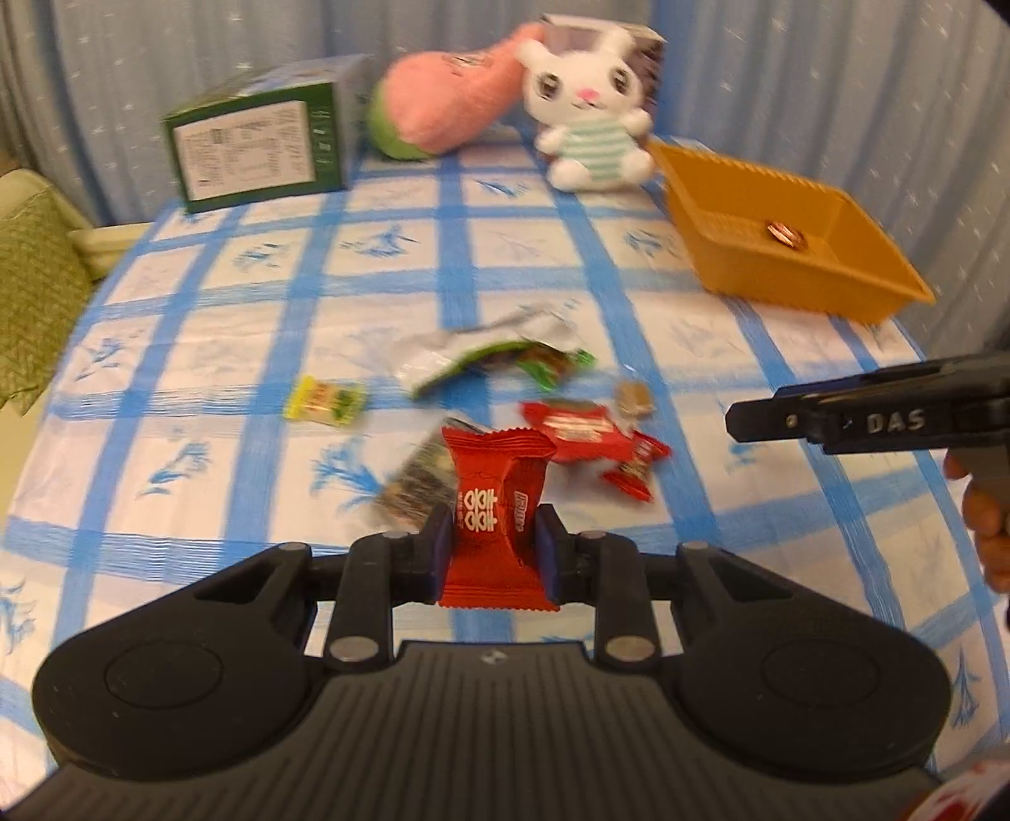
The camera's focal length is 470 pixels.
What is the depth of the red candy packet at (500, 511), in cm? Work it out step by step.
Physical span ≈ 5.7 cm
Edge pixels: (498, 607), (502, 431)
Apparent span = √((502 - 498)² + (607 - 431)²) = 176 px
Distance from the camera = focal length × physical span / apparent span = 470 × 5.7 / 176 = 15.2 cm
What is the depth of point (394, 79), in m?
0.460
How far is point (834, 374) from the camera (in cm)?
31.2
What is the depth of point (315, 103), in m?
0.381
